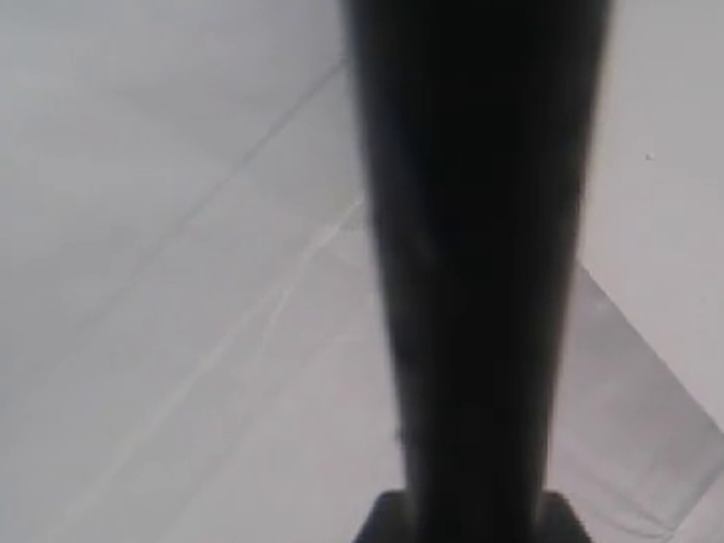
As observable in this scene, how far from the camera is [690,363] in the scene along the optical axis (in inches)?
17.87

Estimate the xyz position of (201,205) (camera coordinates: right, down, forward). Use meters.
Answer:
(-0.074, -0.031, 0.470)

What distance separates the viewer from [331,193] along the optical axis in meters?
0.491

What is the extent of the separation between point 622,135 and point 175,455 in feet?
1.006

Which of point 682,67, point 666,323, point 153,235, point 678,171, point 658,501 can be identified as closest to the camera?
point 682,67

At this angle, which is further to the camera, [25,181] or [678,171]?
[25,181]

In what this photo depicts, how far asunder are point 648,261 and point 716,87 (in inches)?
6.61

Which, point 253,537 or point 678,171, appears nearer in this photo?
point 678,171

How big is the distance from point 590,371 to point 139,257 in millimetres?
273

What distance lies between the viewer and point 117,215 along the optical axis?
1.501ft

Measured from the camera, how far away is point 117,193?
455 millimetres

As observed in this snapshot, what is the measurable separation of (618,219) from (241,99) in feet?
0.638

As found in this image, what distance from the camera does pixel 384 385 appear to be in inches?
20.88

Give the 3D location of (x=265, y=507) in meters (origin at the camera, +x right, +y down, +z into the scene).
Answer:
(-0.050, 0.125, 0.524)

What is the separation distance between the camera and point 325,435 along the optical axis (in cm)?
52.6

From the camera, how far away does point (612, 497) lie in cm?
61.4

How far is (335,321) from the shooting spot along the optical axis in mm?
510

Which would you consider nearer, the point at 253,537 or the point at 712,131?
the point at 712,131

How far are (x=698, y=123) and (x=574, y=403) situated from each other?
0.377m

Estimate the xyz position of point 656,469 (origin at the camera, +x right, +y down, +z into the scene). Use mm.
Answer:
(190, 129, 622)

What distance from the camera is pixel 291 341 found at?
0.505m

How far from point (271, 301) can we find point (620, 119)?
262 millimetres

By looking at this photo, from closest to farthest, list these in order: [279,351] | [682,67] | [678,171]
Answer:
[682,67] → [678,171] → [279,351]
